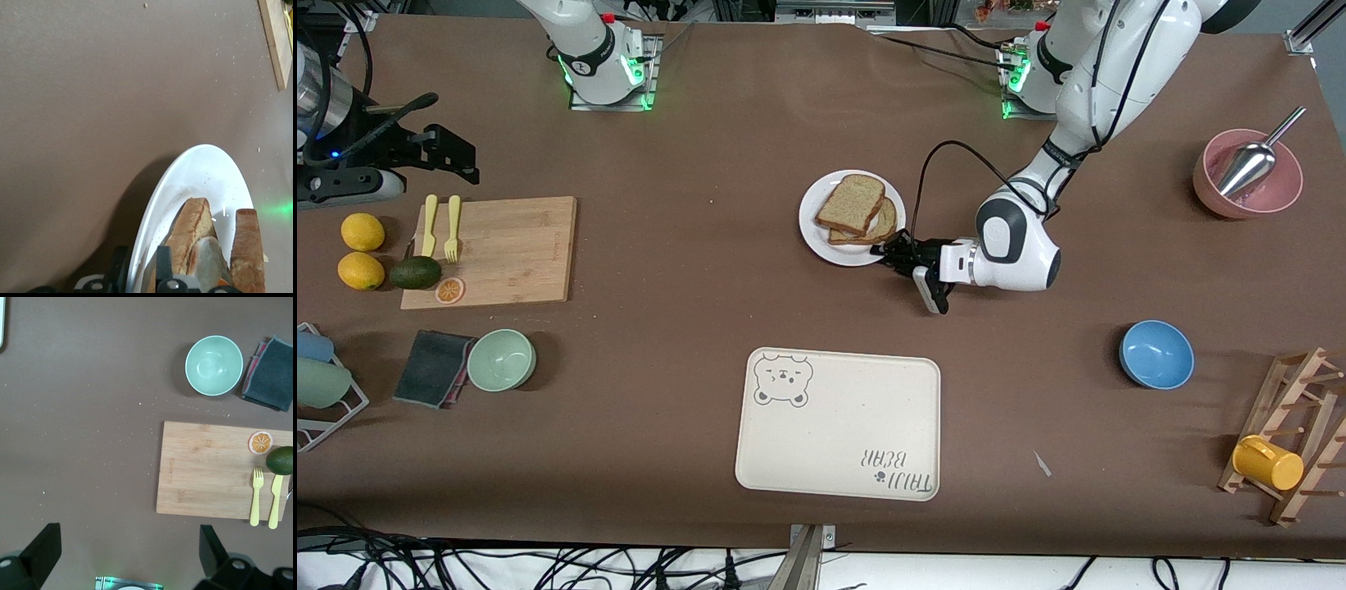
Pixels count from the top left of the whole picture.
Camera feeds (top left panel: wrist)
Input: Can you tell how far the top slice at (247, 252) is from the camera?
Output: Approximately 0.177 metres.
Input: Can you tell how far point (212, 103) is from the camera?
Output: Approximately 0.329 metres.
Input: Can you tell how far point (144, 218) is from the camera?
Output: Approximately 0.145 metres.
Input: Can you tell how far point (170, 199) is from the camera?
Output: Approximately 0.201 metres.
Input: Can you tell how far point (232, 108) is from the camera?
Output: Approximately 0.387 metres.
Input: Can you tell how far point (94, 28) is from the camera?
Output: Approximately 0.185 metres.
